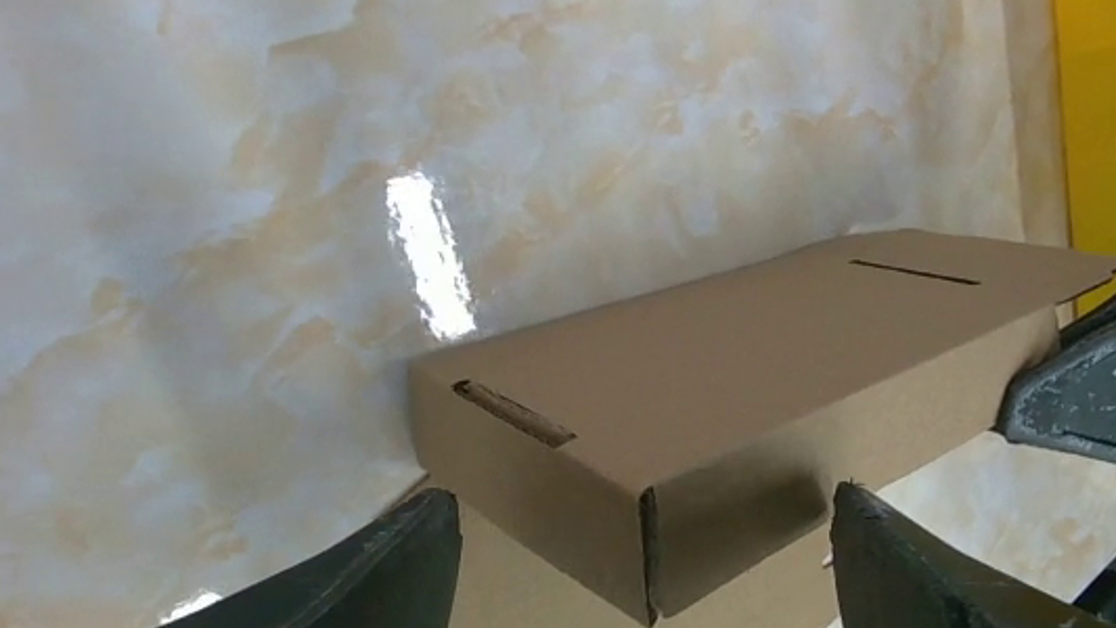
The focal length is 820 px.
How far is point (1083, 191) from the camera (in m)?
0.34
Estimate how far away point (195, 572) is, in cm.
16.4
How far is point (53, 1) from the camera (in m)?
0.14
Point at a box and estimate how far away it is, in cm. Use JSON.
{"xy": [660, 438], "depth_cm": 13.8}
